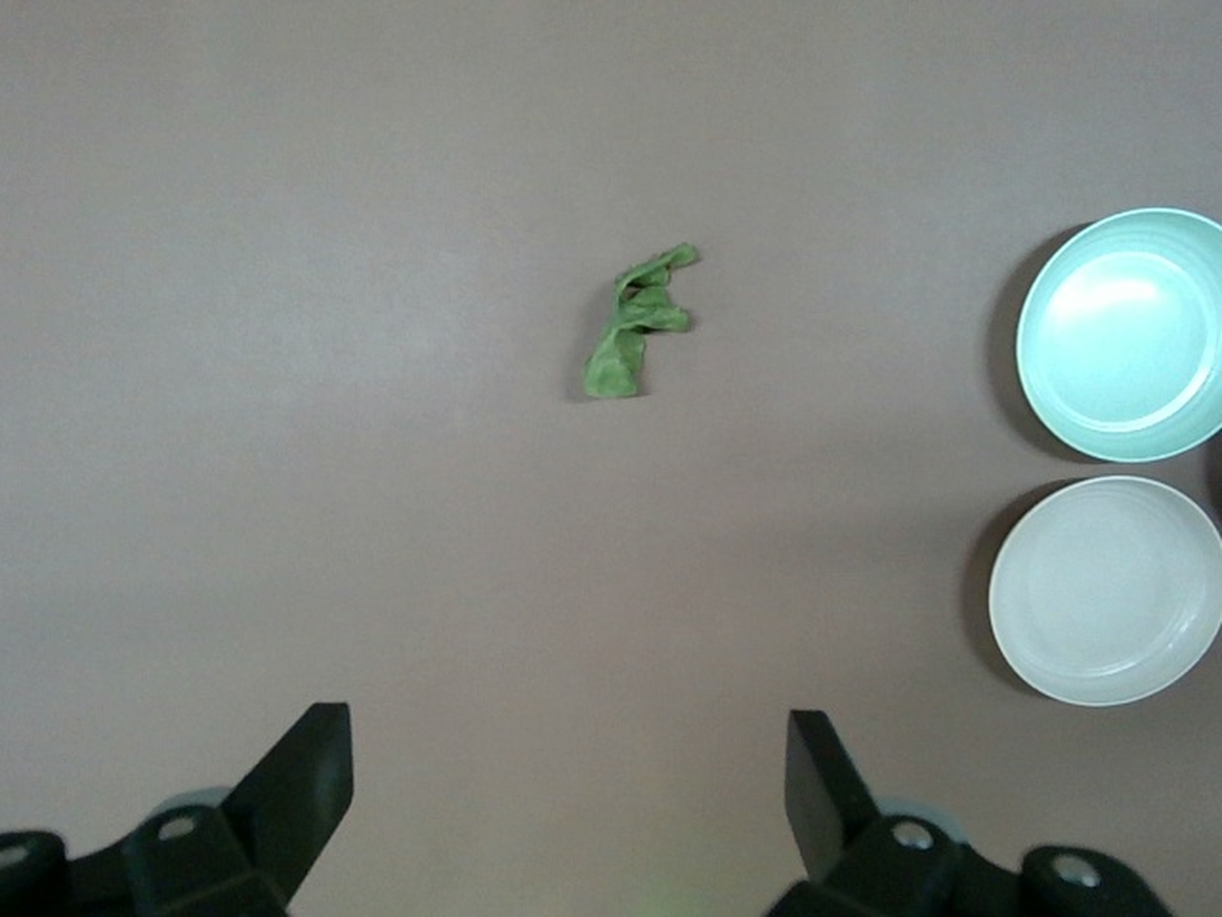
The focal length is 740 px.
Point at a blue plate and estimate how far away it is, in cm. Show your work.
Location: (1121, 314)
Endpoints: (1118, 214), (1118, 461)
Apparent size = 461 - 214 = 247 px
Actual size ≈ 19.4 cm
Depth = focal length * actual size / apparent size = 740 * 19.4 / 247 = 58.1 cm
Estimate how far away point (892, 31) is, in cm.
57.4
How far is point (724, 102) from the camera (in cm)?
58.2
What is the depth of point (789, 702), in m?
0.652
